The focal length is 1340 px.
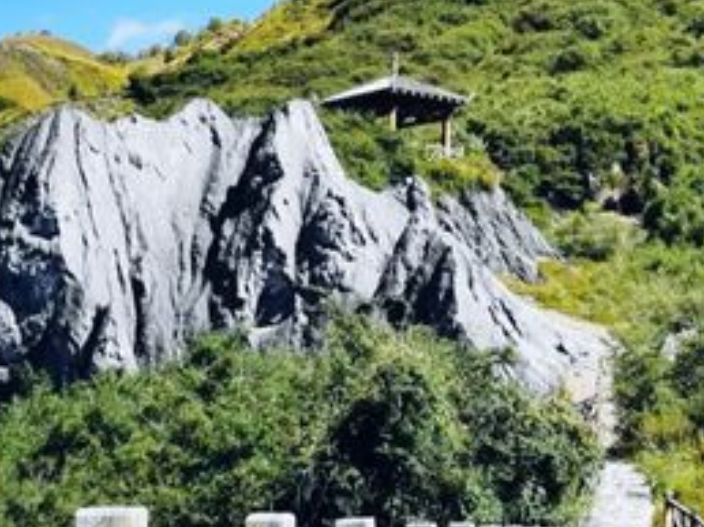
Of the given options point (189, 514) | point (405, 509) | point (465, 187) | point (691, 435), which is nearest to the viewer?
point (405, 509)

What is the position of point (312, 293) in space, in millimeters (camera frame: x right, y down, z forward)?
(-1122, 886, 39386)

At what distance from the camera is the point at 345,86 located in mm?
72964

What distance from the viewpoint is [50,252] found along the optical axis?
1573 inches

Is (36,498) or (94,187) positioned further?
(94,187)

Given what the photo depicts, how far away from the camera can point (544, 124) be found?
63040 millimetres

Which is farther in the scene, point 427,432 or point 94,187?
point 94,187

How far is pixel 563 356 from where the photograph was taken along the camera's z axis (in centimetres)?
3839

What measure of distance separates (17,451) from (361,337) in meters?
9.06

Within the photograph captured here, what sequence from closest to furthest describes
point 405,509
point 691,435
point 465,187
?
point 405,509 < point 691,435 < point 465,187

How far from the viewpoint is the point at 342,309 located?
1396 inches

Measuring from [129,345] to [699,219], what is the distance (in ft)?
89.7

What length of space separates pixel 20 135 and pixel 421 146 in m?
18.5

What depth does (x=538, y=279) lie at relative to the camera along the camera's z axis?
160 feet

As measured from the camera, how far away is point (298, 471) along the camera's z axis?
71.1ft

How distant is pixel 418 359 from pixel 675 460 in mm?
13957

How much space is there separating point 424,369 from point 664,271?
31.9 metres

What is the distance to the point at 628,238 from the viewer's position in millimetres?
54256

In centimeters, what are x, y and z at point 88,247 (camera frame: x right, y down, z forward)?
(-767, -46, 4043)

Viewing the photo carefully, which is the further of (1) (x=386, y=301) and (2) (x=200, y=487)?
(1) (x=386, y=301)

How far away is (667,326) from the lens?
43.2 meters

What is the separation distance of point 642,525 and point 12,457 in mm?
14401

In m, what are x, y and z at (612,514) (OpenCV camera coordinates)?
(5.88, 5.68, 29.75)
